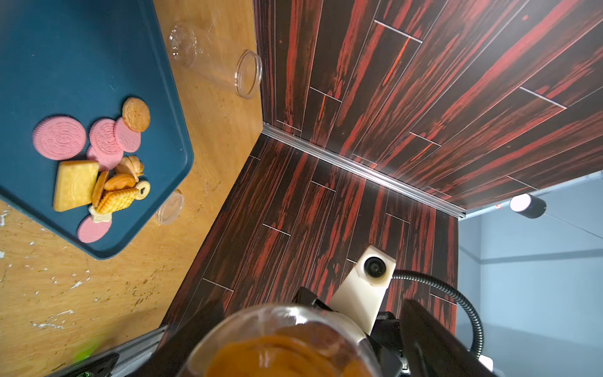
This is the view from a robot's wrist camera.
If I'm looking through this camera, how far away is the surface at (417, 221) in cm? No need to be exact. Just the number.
88

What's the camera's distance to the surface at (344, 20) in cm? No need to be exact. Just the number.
45

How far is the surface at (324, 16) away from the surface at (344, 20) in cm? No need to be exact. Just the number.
5

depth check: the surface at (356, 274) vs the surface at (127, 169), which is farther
surface at (127, 169)

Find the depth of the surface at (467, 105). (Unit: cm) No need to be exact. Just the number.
52

